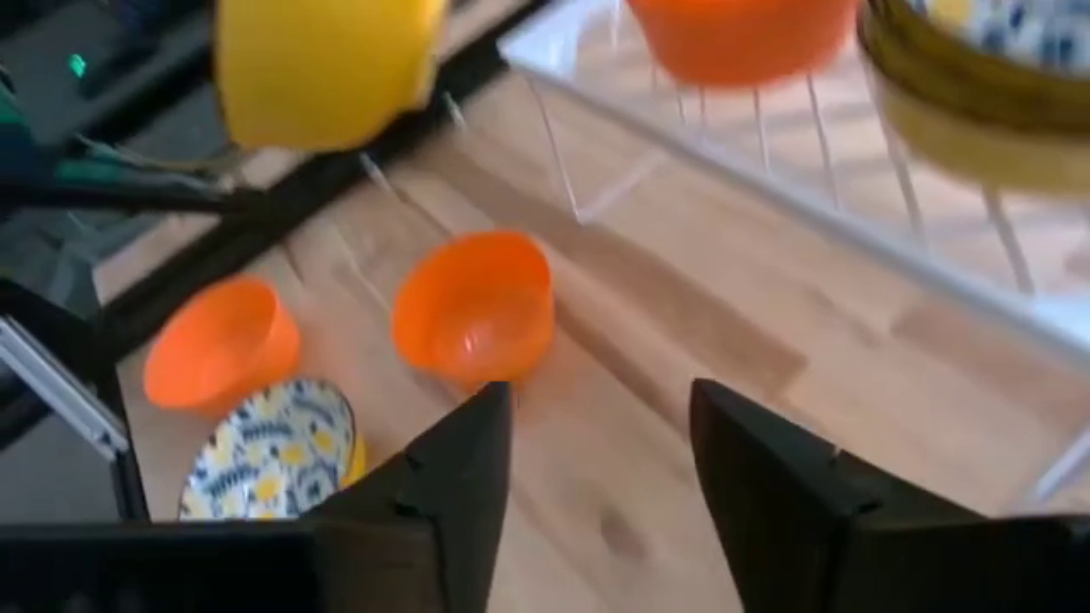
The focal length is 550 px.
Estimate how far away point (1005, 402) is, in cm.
28.9
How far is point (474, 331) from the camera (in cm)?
41.2
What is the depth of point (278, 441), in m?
0.385
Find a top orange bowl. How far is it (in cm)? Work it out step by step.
Position in the image: (728, 43)
Endpoints: (649, 44), (842, 44)
Size in the image = 842 - 649 = 193 px
Real size: about 8.3 cm
Distance = focal length * real size / size in the image = 550 * 8.3 / 193 = 23.7 cm
